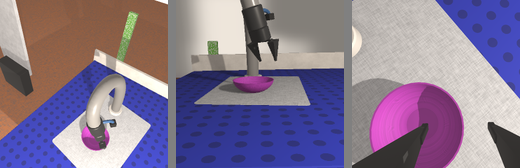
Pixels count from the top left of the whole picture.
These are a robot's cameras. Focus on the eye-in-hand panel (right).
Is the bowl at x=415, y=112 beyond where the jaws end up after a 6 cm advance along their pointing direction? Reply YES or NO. YES
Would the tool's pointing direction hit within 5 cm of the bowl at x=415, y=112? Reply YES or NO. NO
